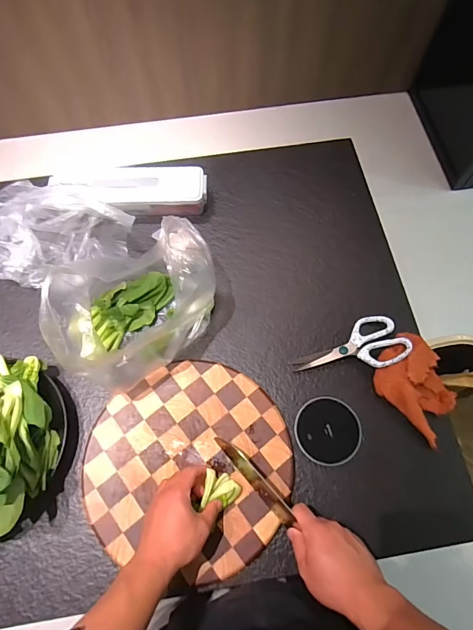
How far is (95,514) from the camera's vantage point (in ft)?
1.88

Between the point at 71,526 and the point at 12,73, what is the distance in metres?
1.89

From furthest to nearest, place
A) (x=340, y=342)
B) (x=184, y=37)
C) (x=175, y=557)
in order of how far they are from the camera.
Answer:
(x=184, y=37) → (x=340, y=342) → (x=175, y=557)

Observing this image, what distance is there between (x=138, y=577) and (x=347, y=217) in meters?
0.70

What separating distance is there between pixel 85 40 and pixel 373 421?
5.901 feet

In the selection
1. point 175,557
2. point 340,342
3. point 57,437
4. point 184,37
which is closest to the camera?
point 175,557

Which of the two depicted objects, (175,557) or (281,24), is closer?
(175,557)

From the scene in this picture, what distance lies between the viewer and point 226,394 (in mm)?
636

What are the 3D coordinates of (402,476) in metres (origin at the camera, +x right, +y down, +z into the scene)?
(0.258, 0.252, 0.597)

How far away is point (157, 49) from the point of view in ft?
5.36

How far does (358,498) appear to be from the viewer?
59.3 cm

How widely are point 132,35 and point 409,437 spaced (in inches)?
69.67

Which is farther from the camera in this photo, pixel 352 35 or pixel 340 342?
pixel 352 35

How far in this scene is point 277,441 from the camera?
0.61 meters

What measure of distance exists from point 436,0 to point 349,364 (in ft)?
6.03

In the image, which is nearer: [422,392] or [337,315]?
[422,392]

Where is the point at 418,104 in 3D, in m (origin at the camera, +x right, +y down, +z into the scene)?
(0.892, -1.032, 1.884)

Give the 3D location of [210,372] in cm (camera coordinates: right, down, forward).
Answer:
(-4.4, 9.8, 64.6)

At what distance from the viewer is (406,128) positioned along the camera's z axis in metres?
1.92

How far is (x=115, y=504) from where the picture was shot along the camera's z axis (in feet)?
1.90

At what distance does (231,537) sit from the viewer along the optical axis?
0.56m

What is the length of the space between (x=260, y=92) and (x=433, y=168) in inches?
36.45

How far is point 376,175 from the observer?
6.783ft
